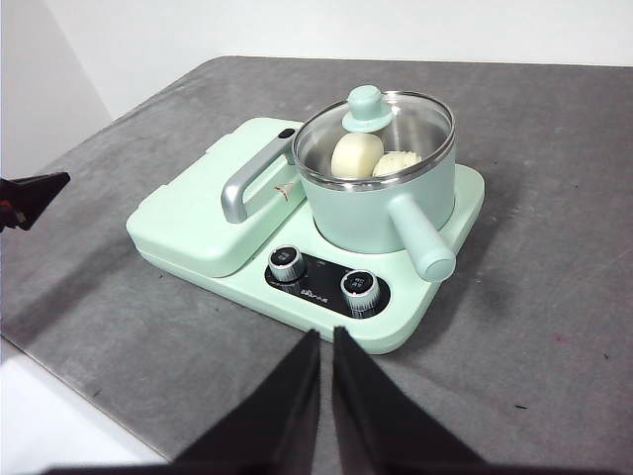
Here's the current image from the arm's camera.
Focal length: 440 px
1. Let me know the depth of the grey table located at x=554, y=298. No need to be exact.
42 cm.
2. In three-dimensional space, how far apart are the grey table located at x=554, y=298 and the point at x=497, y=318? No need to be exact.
6 cm.
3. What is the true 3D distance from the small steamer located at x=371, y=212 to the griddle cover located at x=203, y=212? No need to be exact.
20 cm.
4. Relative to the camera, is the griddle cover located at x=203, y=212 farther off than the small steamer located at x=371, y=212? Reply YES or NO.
YES.
